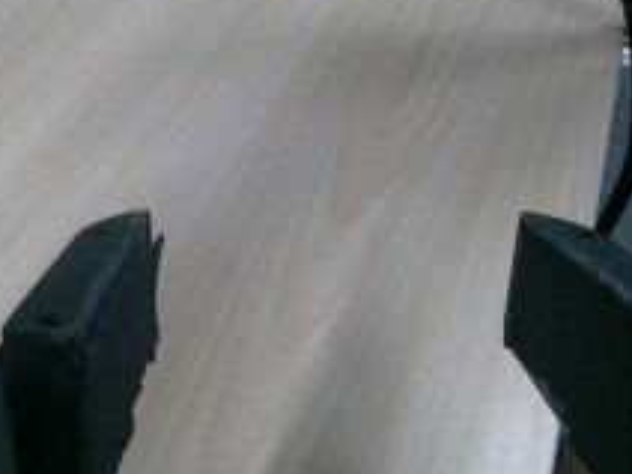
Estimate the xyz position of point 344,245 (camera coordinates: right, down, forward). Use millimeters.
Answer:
(8, 2, 183)

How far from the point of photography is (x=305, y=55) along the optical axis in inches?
8.92

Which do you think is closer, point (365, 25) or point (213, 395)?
point (213, 395)

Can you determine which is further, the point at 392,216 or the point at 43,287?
the point at 392,216

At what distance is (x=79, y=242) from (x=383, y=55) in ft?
0.545

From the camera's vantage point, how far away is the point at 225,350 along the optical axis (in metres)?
0.162

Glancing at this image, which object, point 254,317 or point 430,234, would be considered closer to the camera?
point 254,317

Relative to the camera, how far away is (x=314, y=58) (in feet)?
0.743

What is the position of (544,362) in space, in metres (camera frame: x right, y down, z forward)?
(0.033, 0.018, 0.096)

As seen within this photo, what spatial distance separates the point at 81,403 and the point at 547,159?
0.583 feet

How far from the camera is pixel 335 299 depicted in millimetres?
174

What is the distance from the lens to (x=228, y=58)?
0.729 feet

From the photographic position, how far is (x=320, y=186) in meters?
0.195

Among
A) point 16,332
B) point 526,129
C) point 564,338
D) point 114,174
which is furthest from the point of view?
point 526,129

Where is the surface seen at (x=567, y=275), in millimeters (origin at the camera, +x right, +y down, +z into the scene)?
(34, 5, 90)

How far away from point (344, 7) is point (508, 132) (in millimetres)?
80

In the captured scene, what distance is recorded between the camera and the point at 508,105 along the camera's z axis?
223 mm

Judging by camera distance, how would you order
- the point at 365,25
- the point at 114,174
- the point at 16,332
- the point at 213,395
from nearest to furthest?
1. the point at 16,332
2. the point at 213,395
3. the point at 114,174
4. the point at 365,25

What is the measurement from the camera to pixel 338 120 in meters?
0.210

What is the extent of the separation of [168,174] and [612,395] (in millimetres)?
142

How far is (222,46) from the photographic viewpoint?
0.225 m

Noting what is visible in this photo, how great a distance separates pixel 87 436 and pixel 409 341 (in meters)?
0.111

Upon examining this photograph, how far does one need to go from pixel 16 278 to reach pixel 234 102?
0.087 meters
